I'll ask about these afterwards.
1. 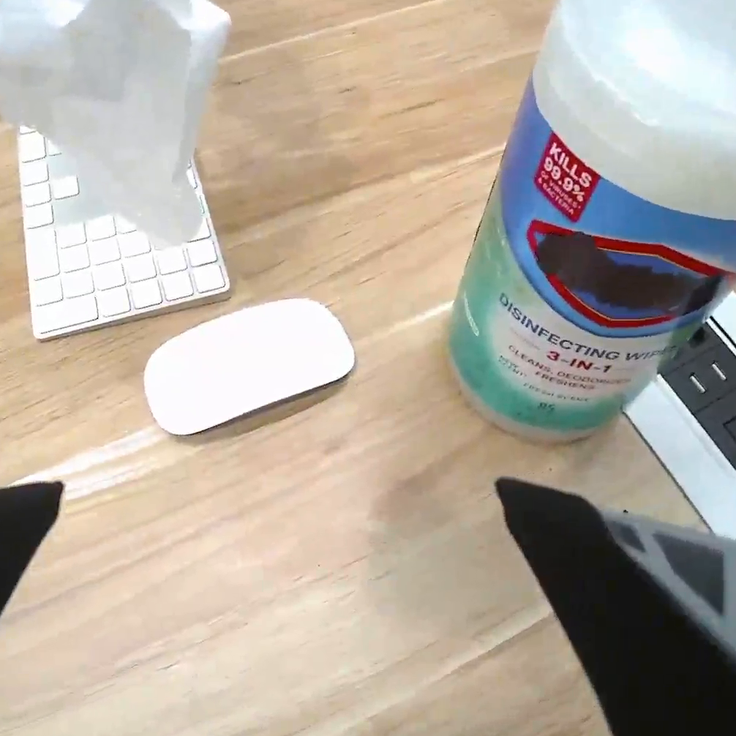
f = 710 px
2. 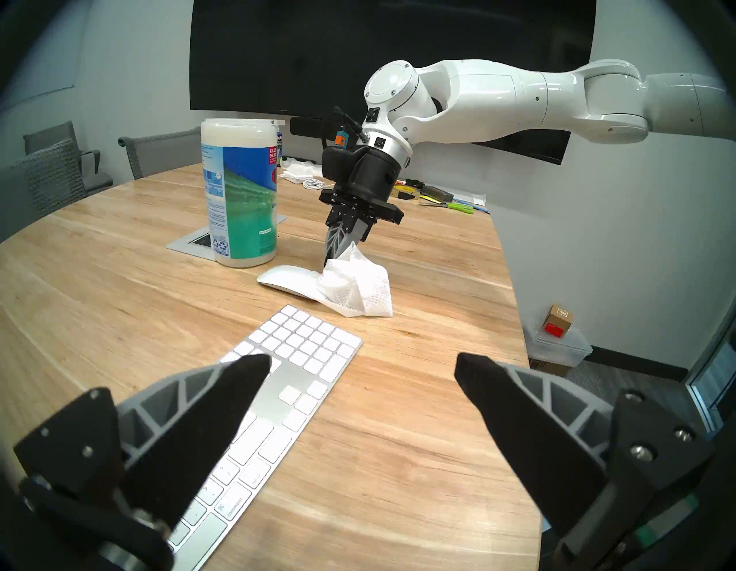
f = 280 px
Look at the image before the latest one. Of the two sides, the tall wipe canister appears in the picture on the right.
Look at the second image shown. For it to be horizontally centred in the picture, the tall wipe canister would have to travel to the right.
